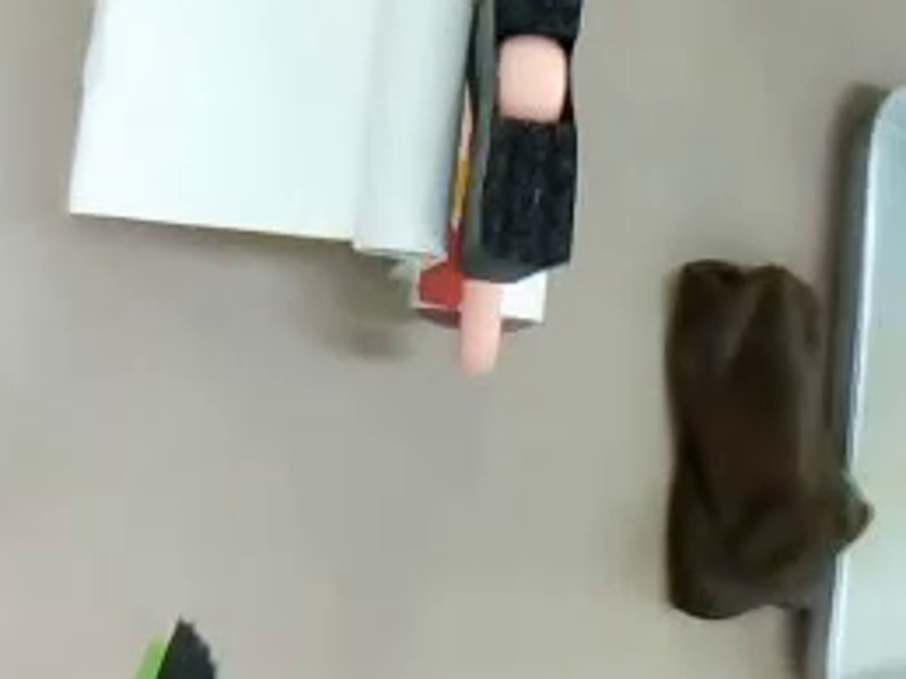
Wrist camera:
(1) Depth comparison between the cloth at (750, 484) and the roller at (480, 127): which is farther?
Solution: cloth
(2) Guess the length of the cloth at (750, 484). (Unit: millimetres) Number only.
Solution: 155
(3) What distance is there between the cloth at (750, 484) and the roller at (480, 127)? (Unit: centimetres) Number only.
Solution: 32.4
